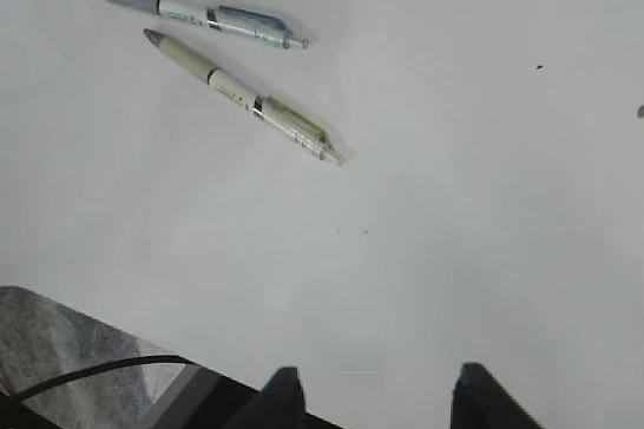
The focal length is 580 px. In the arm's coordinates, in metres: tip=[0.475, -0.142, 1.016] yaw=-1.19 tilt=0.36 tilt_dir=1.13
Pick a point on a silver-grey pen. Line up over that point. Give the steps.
Silver-grey pen: pixel (231, 20)
Where the gripper would land: (463, 243)
Error right in the image ≈ -0.140 m
Error up in the image ≈ 0.128 m
Image right, in the arm's axes = (cos(yaw), sin(yaw)) = (cos(-1.19), sin(-1.19)) = (0.372, -0.928)
Image up, in the arm's axes = (-sin(yaw), cos(yaw)) = (0.928, 0.372)
Move = error right · image right + error up · image up = -0.140 · (0.372, -0.928) + 0.128 · (0.928, 0.372) = (0.067, 0.178) m
Target = tip + move = (0.475, -0.142) + (0.067, 0.178) = (0.542, 0.036) m
Distance to move = √(0.067² + 0.178²) = 0.190 m
Lined up to begin with (within 0.02 m)? 0.190 ≥ 0.02, so no
